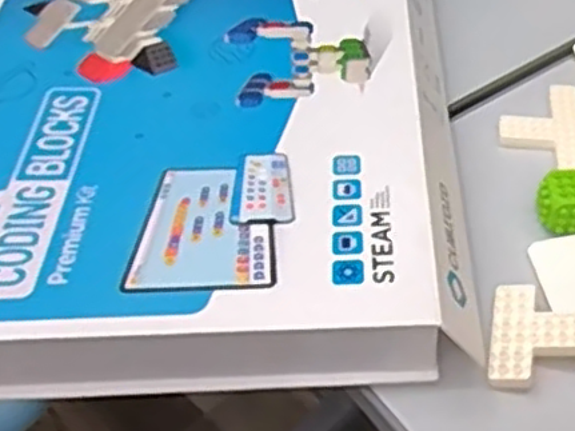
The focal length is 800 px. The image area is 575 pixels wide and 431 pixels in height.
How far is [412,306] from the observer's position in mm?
401

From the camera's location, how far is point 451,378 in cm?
43.8

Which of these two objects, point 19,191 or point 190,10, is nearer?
point 19,191

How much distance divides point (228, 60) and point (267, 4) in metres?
0.068

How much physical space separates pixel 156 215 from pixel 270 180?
0.213 feet

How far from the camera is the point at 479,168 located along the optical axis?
0.544 meters

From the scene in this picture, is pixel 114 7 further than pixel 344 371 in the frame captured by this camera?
Yes

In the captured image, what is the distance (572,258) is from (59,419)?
32.53 inches

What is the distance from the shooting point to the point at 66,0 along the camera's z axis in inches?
23.87

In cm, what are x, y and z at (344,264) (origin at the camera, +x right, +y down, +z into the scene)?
(3.1, 2.6, 42.5)

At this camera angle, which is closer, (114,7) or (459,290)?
(459,290)

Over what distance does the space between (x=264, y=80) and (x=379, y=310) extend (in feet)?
0.656

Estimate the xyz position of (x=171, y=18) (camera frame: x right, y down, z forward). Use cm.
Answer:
(-8.1, -14.3, 59.5)

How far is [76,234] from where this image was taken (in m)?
0.454

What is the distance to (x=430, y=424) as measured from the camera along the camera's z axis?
1.396ft

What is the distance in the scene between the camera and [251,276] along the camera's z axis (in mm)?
426

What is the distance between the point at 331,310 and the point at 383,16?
0.846 feet

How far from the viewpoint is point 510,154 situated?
1.813 feet

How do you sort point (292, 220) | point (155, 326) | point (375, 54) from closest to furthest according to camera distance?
point (155, 326), point (292, 220), point (375, 54)

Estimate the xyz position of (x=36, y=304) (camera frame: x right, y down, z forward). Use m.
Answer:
(-0.118, 0.042, 0.422)

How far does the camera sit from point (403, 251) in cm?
42.8

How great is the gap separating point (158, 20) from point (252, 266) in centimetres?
24.2

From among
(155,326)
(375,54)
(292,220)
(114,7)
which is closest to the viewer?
(155,326)
